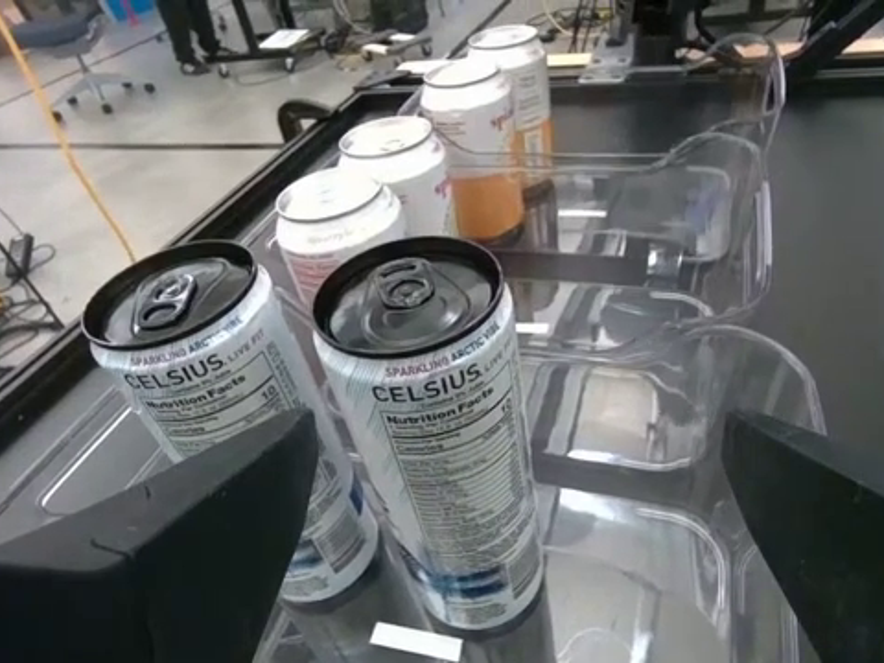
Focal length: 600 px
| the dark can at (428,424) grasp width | 0.052m |
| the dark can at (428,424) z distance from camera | 0.160m |
